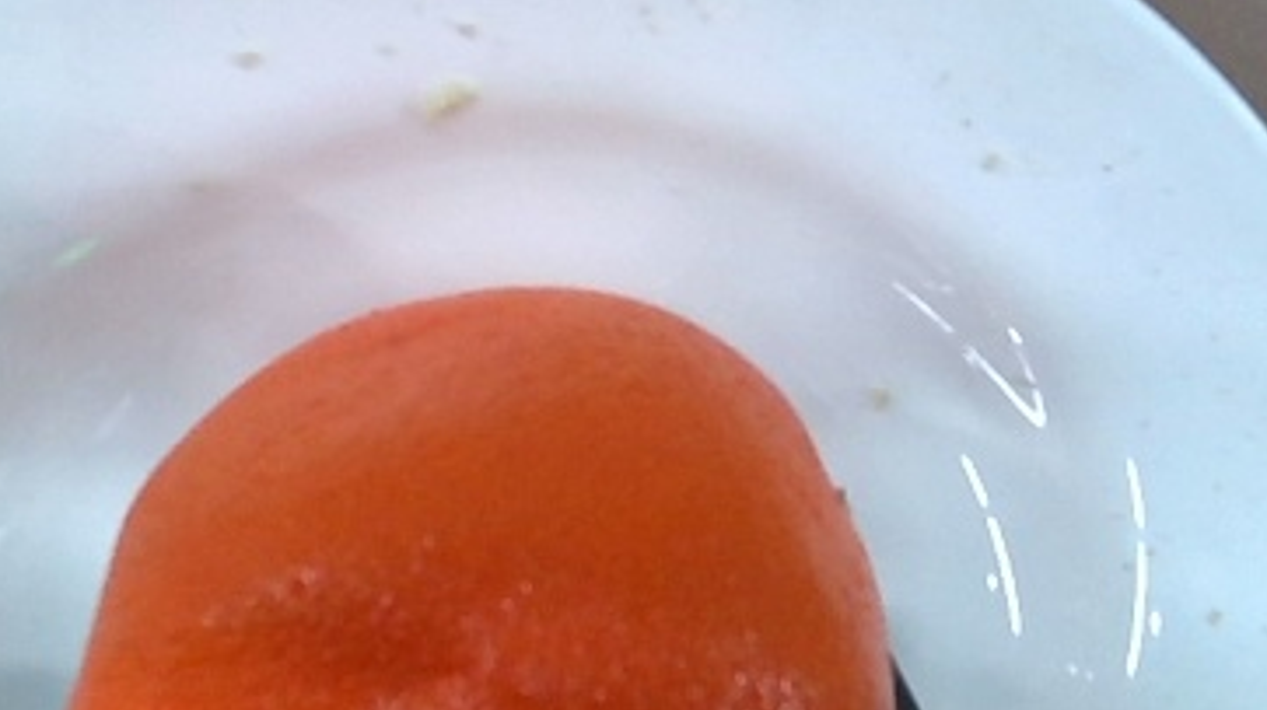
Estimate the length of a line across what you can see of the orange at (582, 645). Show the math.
True span ≈ 6.8 cm
Opposite edges: (89, 645), (890, 645)
Apparent span = 890 - 89 = 801 px
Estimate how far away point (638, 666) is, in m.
0.101
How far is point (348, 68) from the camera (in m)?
0.148
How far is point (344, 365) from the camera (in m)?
0.126
